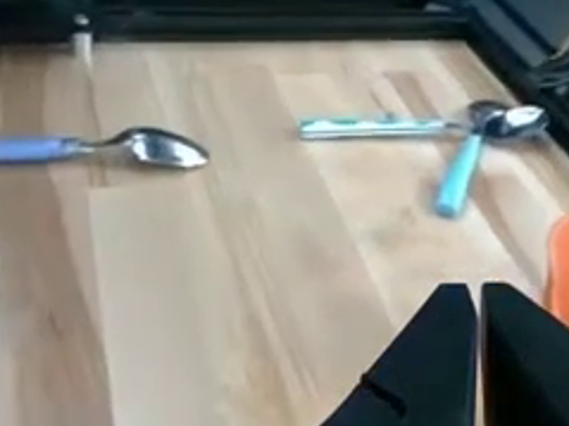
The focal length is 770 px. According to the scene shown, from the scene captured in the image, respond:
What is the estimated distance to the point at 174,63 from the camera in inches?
22.43

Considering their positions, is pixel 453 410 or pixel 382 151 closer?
pixel 453 410

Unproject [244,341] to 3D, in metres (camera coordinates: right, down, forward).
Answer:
(-0.017, 0.060, 0.369)

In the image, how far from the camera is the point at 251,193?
1.501 feet

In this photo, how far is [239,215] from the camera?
441 millimetres

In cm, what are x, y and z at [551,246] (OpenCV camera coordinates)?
(11.8, 1.5, 33.0)

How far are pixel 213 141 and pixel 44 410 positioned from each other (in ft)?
0.694

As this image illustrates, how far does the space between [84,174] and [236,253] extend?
10.5cm

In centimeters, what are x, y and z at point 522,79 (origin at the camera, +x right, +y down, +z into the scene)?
(18.4, -10.3, 57.4)

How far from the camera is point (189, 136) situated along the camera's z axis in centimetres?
49.8

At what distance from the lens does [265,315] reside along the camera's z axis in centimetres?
38.4

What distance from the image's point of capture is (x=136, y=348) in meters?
0.362

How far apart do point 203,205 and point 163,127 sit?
83 millimetres

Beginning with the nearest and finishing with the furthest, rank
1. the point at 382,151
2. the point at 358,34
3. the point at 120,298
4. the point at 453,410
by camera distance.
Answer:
the point at 453,410, the point at 120,298, the point at 382,151, the point at 358,34

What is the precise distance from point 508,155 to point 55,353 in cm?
31.5

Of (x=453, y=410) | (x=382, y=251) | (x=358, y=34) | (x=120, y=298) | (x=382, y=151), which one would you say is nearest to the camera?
(x=453, y=410)

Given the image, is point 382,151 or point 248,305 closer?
point 248,305

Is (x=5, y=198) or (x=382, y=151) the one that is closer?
(x=5, y=198)

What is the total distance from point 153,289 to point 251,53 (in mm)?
259

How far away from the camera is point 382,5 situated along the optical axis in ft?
2.173

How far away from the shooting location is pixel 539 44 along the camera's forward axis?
271.2cm

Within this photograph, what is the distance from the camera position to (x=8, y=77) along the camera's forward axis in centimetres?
53.1

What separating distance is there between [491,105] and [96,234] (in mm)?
293
